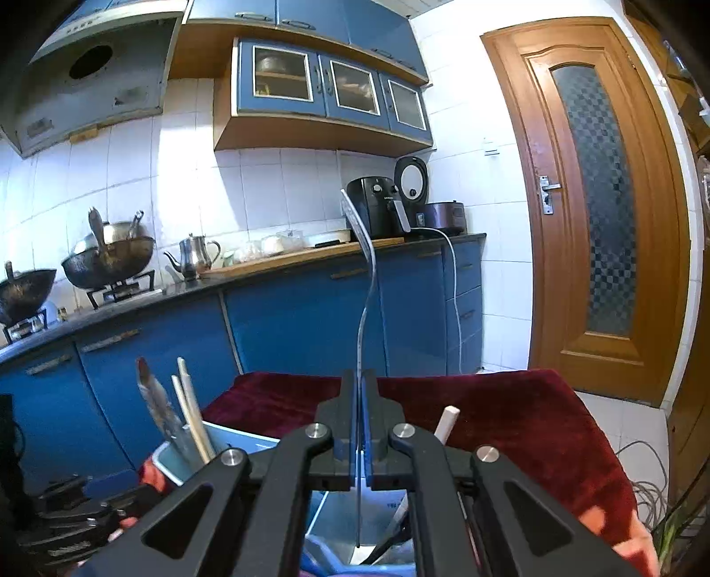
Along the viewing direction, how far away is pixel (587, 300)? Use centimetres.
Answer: About 90.0cm.
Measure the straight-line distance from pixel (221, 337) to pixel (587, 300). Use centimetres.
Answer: Around 139.8cm, point to point.
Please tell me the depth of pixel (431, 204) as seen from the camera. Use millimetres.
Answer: That's 1194mm.
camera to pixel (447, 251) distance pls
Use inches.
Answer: 42.5in, roughly.
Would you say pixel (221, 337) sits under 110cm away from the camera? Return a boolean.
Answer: true
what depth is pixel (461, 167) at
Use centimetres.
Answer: Close to 123.4cm.
